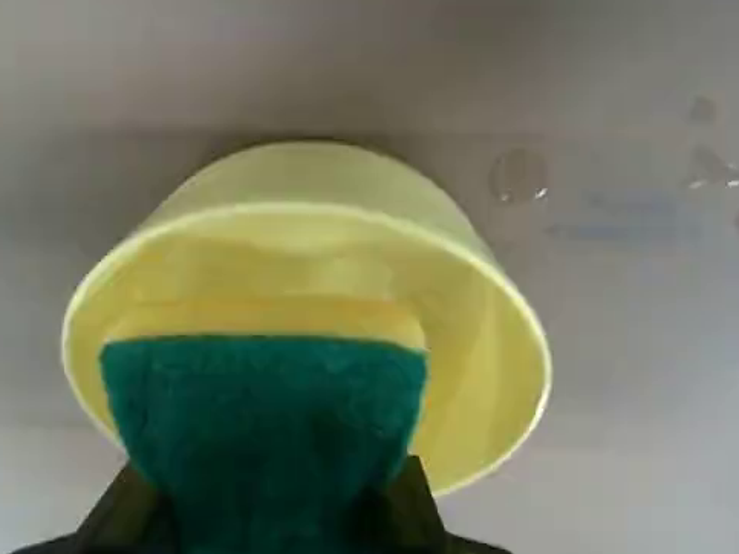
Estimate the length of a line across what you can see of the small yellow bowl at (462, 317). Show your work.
Actual size: about 9.7 cm
Edges: (90, 271), (546, 345)
Size in pixels = sqrt((546 - 90)^2 + (345 - 271)^2) = 462 px
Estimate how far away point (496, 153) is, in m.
0.149
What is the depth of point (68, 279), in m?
0.188
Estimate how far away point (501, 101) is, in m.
0.140
